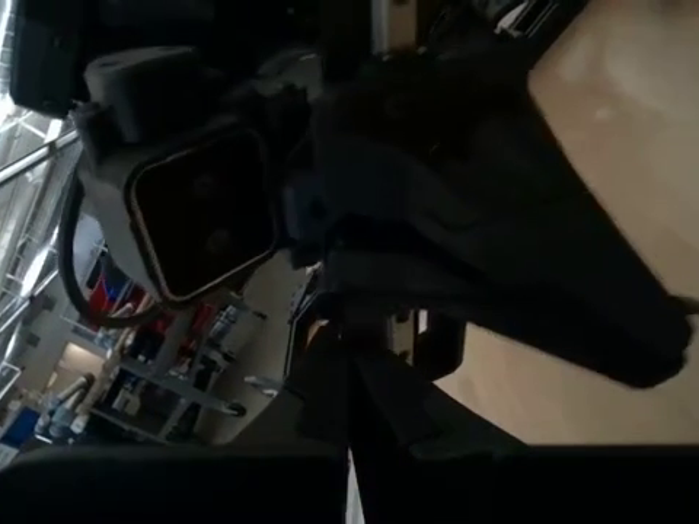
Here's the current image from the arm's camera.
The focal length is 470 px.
point (670, 264) z-depth ... 22 cm
camera range to point (40, 134) ... 399 cm
point (331, 271) camera range ... 13 cm
point (42, 235) distance from lens ... 454 cm
point (146, 379) range from camera ... 319 cm
point (146, 379)–point (695, 216) distance ... 347 cm
